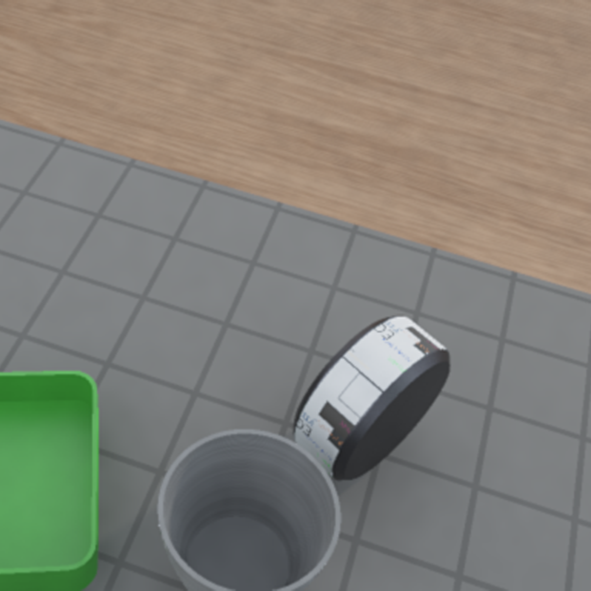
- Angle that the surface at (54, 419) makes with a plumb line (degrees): 90 degrees
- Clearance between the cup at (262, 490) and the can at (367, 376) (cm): 1.9 cm
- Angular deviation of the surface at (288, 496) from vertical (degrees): 14 degrees
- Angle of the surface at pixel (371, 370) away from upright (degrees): 70 degrees
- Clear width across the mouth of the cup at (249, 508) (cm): 7.4 cm
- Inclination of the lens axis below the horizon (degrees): 49 degrees
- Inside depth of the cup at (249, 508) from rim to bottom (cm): 5.7 cm
